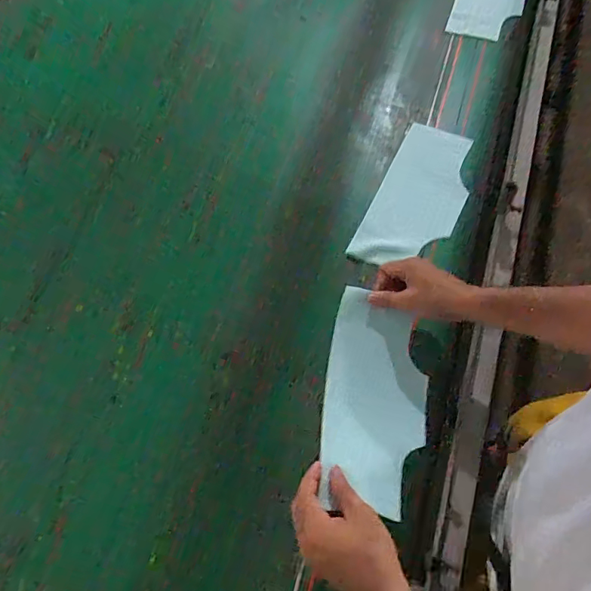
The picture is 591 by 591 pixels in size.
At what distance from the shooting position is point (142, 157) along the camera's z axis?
0.939 meters

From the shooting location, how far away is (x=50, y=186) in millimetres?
1017

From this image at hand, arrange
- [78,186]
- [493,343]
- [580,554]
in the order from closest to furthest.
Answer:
1. [580,554]
2. [493,343]
3. [78,186]

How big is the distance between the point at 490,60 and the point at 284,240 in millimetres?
616

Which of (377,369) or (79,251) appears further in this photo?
(79,251)

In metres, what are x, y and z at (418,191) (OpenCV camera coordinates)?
(0.205, -0.173, 0.795)

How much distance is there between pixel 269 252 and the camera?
914mm

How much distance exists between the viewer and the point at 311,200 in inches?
34.87

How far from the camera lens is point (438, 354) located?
624 millimetres

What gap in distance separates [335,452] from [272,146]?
531mm

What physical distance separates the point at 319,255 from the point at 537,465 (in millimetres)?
533

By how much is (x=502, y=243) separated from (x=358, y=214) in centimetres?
26.4

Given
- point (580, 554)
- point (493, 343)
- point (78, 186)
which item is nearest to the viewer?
point (580, 554)

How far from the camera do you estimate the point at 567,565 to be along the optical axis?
332 millimetres

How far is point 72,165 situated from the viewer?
0.983m

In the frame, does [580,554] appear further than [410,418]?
No

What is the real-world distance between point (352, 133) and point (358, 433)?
517 mm

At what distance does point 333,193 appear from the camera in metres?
0.881

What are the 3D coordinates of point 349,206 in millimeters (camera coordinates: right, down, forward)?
(99, -163, 887)

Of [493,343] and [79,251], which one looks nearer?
[493,343]

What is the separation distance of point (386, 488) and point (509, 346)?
23.0 centimetres

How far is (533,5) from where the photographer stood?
998 millimetres

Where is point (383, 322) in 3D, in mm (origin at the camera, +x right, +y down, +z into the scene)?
(116, 35, 630)
